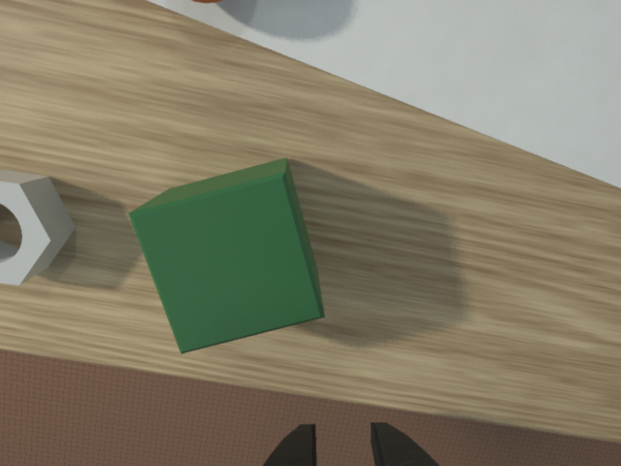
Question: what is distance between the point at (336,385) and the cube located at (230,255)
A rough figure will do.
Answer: 3 inches

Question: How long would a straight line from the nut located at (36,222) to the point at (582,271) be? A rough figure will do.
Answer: 7 inches

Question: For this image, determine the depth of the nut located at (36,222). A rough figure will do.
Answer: 5 inches

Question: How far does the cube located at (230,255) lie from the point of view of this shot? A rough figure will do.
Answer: 5 inches

